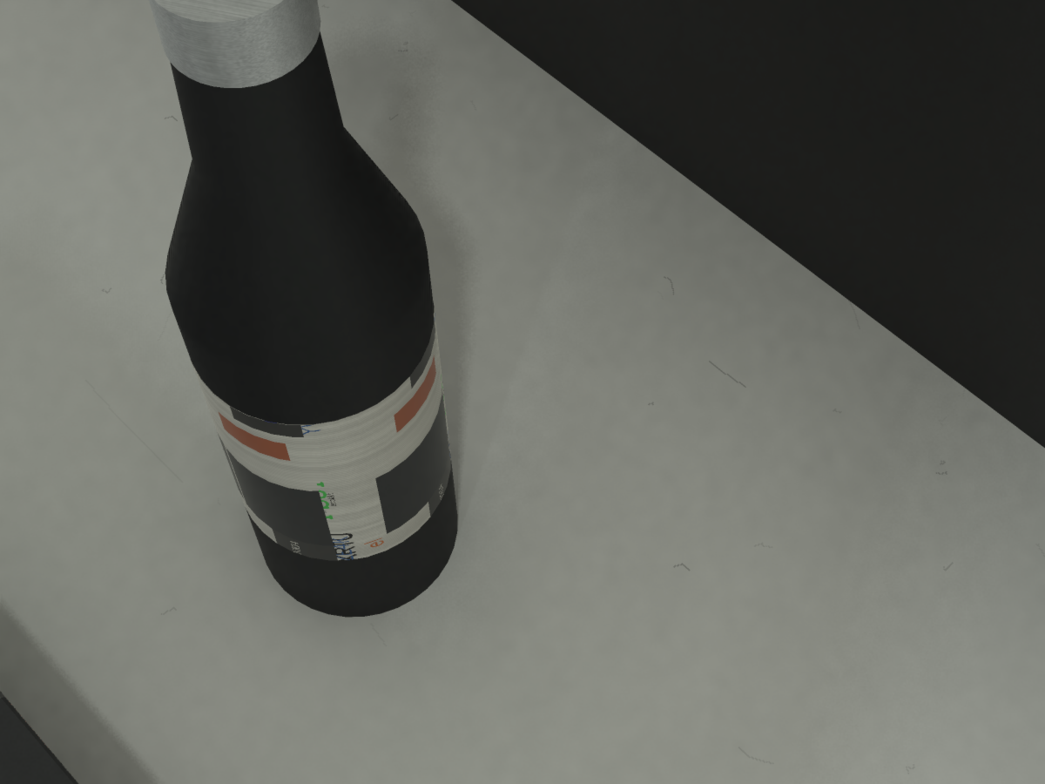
The distance separating the spot at (173, 245) and the bottle at (306, 313) is roughly 1.5 inches.
Out of the spot at (302, 555) and the bottle at (306, 313), the one further from the camera is the spot at (302, 555).
Looking through the camera, the spot at (1027, 154) is about 16.4 inches away.
The 3D distance between the spot at (1027, 154) and the spot at (381, 534) comes to 7.8 inches.
From the spot at (302, 555) to the spot at (406, 328) it is 4.0 inches.
Weighing the spot at (381, 534) against the spot at (173, 245) for camera distance, the nearer is the spot at (173, 245).
Looking through the camera, the spot at (406, 328) is about 14.2 inches away.
